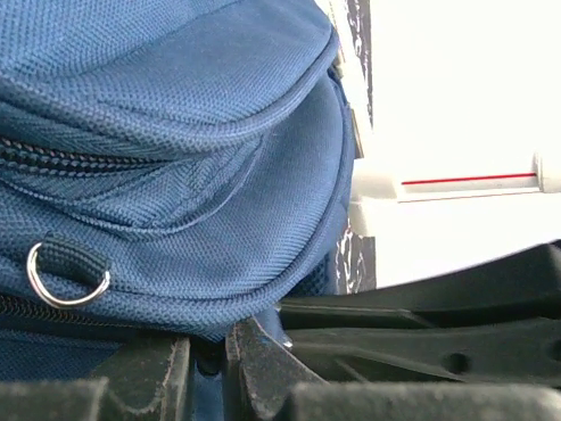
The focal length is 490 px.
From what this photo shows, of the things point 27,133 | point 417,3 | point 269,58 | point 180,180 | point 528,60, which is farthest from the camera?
point 417,3

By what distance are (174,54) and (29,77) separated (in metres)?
0.038

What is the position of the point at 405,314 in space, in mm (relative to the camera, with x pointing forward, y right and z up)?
(201, 49, -41)

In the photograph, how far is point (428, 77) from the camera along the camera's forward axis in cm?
88.8

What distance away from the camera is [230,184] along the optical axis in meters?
0.118

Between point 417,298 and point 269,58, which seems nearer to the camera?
point 269,58

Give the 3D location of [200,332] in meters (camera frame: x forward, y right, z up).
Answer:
(0.097, -0.016, -0.025)

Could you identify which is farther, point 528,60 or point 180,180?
point 528,60

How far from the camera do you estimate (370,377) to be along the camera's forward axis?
0.678 ft

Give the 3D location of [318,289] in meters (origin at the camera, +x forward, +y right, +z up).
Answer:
(0.219, 0.016, -0.035)

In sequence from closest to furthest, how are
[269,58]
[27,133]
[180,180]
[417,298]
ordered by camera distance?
[27,133] → [180,180] → [269,58] → [417,298]

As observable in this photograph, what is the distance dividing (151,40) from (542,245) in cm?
16.5

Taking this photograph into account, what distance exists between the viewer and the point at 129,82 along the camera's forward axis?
0.311 feet

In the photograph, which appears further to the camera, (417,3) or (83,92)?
(417,3)

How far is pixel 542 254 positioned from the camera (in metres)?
0.198

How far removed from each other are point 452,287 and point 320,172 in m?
0.095

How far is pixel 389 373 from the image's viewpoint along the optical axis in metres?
0.203

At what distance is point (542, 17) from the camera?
815 mm

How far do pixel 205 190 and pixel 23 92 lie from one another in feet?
0.148

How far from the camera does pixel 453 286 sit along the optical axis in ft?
0.671

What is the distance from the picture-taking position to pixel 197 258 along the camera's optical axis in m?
0.101

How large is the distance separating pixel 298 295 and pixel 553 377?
95 millimetres

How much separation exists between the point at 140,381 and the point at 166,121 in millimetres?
48
